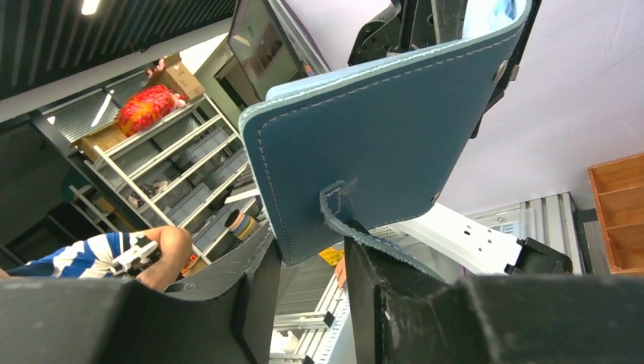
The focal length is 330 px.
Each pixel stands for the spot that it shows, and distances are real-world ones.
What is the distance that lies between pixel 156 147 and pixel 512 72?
415.5cm

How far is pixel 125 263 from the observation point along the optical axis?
0.878m

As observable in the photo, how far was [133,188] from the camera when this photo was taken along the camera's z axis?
3.297m

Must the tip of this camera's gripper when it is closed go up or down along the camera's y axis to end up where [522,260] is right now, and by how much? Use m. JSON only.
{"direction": "down", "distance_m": 0.076}

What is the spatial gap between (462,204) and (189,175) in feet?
11.790

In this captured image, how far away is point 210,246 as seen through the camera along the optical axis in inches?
144.24

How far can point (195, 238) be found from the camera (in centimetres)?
360.8

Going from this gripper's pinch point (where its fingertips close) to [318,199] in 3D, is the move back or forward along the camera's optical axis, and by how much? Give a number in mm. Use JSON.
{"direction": "back", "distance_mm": 34}

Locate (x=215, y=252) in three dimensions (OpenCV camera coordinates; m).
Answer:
(-1.176, 0.759, 3.761)

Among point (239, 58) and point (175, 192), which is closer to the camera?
point (239, 58)

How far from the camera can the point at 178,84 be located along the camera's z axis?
382.1cm

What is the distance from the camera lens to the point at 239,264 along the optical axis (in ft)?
0.299

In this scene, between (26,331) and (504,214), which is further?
(504,214)

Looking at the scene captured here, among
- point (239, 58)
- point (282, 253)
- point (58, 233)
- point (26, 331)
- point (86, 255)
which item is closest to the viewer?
point (26, 331)

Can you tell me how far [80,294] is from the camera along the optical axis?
33 millimetres

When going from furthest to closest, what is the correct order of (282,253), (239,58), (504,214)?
(239,58), (504,214), (282,253)

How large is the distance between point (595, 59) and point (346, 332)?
68.0cm

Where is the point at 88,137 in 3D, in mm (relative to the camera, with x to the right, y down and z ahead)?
(-2303, -487, 3267)

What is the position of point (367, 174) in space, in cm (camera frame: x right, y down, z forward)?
(1.7, -0.4, 11.5)

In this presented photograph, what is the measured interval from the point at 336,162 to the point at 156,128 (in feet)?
13.170

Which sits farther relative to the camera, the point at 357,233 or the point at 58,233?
the point at 58,233

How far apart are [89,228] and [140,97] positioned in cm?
155.2

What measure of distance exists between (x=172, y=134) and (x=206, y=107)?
1.918 feet

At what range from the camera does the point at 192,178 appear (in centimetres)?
389.0

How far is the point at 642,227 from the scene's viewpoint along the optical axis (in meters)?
0.462

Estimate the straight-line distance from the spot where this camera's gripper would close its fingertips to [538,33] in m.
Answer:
0.581

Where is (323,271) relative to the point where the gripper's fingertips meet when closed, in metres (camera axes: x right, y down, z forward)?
(0.019, 0.249, 0.883)
